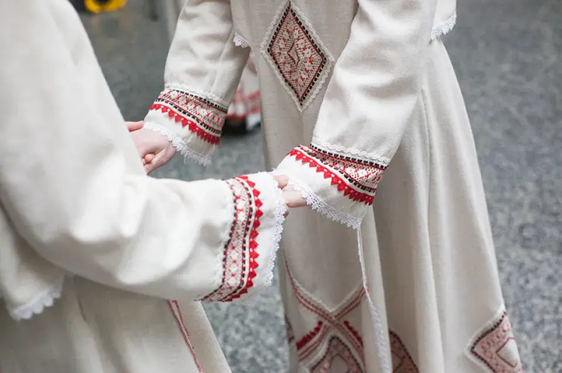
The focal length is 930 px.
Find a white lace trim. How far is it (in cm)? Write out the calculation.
Pixel: (276, 228)
Edges: (269, 286), (271, 175)
Apparent size = √((271 − 269)² + (286 − 175)²) = 111 px
Actual size ≈ 13.1 cm
Depth = focal length × actual size ÷ apparent size = 930 × 13.1 ÷ 111 = 109.8 cm
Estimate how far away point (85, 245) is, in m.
0.936
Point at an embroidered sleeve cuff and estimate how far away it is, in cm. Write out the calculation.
Pixel: (251, 237)
Edges: (237, 299), (265, 173)
Apparent size = √((265 − 237)² + (299 − 173)²) = 129 px
Actual size ≈ 14.9 cm
Depth = focal length × actual size ÷ apparent size = 930 × 14.9 ÷ 129 = 107.4 cm
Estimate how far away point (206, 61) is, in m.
1.402
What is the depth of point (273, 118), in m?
1.423
